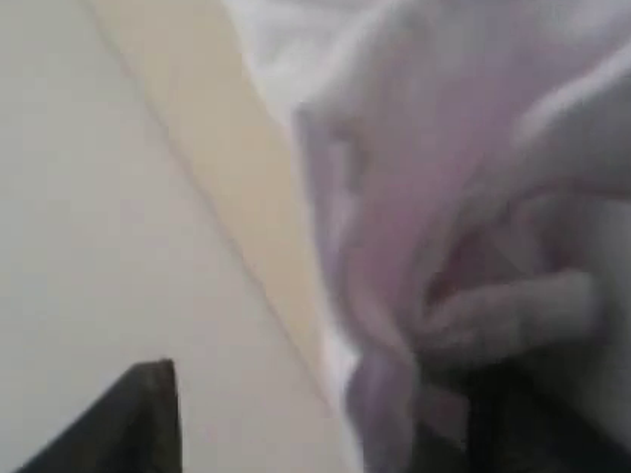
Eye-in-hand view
Given the spot at pixel (99, 449) and the spot at pixel (272, 396), the farther one from the lens is the spot at pixel (272, 396).
Given the spot at pixel (256, 373) and the spot at pixel (55, 95), the farther one from the lens is the spot at pixel (256, 373).
Going straight from the spot at pixel (236, 367) to the spot at pixel (55, 95) covers 16.4 cm.
From where the picture was taken, the spot at pixel (297, 274) is about 34.8 cm away.
The camera is separated from the spot at pixel (110, 338) by 35.6 cm.
The distance separating the spot at pixel (297, 274) and the spot at pixel (272, 396) is roughly 9.5 cm.
The depth at the spot at pixel (236, 367) is 39.7 cm.
